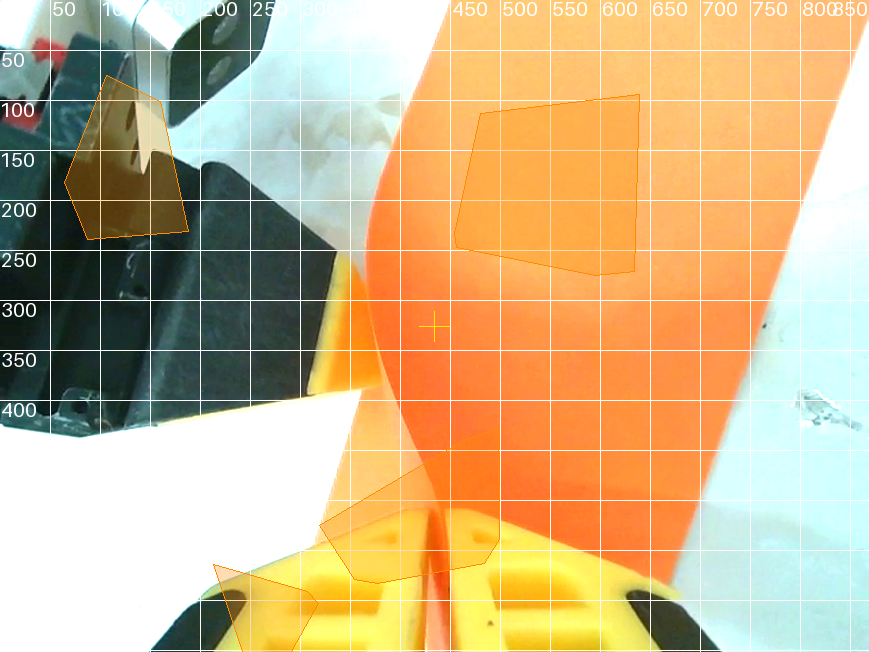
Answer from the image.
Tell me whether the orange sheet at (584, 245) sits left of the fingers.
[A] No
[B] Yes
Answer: [A]
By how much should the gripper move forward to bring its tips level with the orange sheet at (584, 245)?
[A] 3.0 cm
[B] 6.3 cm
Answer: [B]
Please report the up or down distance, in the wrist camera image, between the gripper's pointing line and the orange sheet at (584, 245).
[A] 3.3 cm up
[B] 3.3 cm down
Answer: [A]
